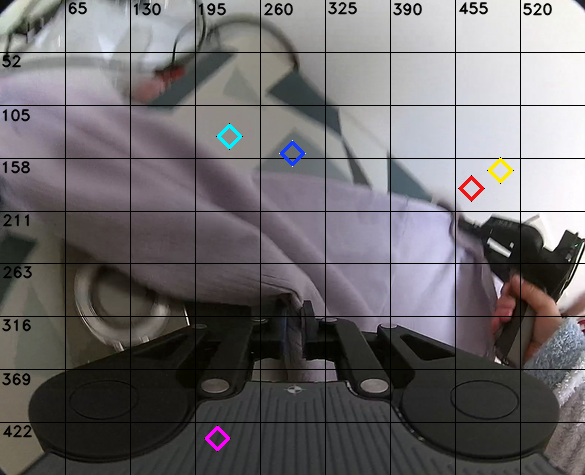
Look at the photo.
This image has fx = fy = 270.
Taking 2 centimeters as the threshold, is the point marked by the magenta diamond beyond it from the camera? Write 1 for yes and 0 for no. 1
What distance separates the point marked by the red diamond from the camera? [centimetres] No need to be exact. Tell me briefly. Estimated at 38 centimeters.
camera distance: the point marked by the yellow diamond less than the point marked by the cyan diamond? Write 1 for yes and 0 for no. 0
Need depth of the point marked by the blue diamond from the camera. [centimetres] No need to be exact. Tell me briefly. That's 26 centimeters.
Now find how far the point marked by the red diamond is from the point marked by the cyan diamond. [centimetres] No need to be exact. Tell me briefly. Best guess: 38 centimeters.
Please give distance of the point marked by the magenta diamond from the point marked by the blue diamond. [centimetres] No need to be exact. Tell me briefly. Approximately 25 centimeters.
